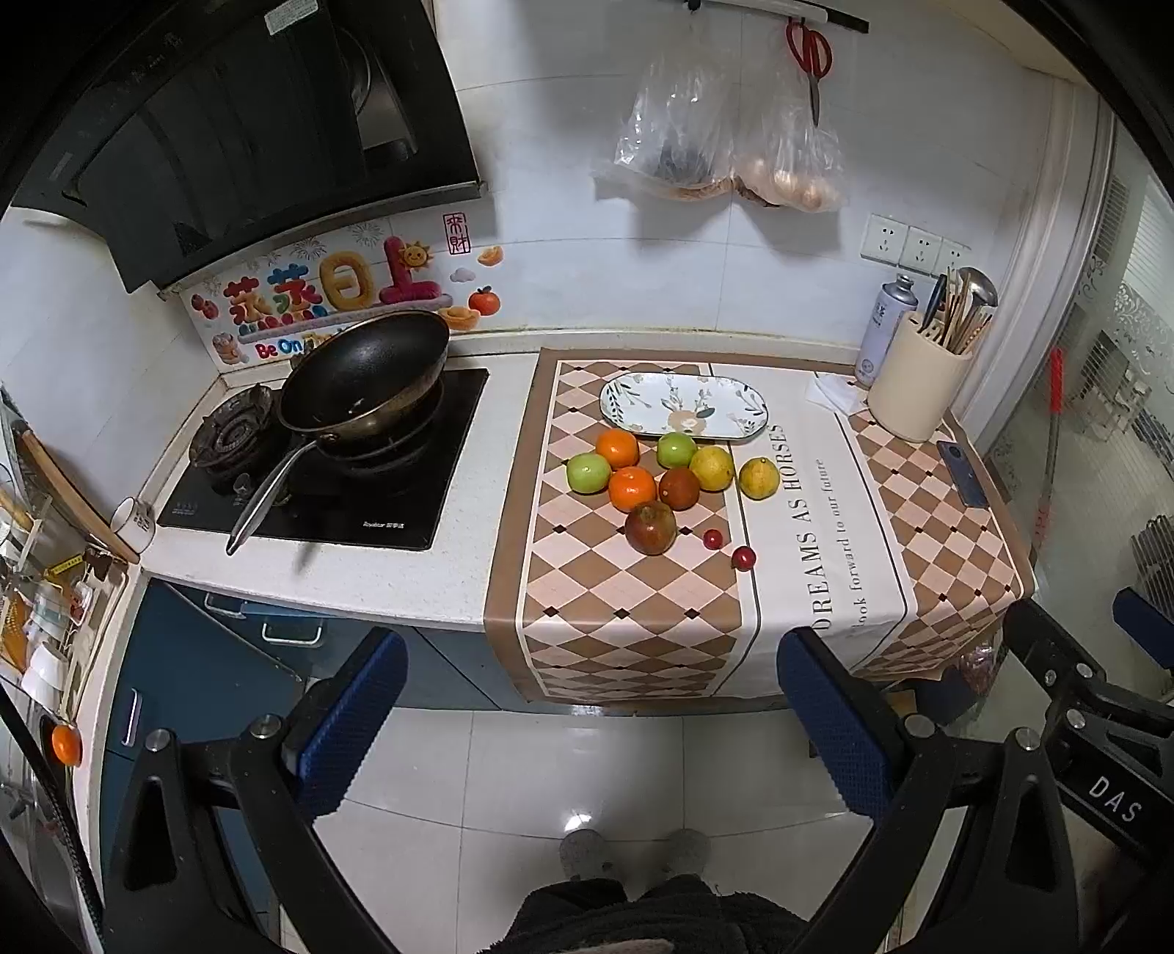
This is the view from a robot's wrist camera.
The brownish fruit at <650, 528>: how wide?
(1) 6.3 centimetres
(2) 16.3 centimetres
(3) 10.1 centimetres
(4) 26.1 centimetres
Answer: 1
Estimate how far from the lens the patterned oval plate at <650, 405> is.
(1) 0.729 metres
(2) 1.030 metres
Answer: 1
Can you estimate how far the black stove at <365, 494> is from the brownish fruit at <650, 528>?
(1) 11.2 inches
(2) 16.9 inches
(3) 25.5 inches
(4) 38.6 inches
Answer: 2
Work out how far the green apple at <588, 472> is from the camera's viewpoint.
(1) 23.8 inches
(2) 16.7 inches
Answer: 1
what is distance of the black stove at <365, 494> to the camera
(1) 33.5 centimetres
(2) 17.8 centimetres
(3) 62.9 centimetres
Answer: 3
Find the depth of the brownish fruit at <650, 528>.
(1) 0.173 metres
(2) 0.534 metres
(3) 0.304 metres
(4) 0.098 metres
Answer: 2
